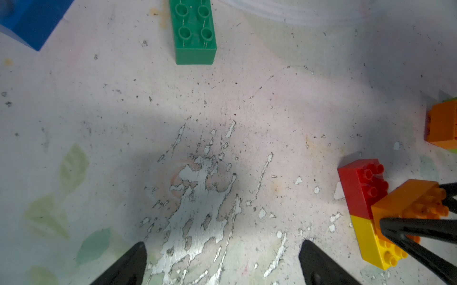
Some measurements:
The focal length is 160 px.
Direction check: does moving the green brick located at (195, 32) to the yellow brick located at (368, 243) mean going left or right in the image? right
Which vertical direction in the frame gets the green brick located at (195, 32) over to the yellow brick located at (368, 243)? down
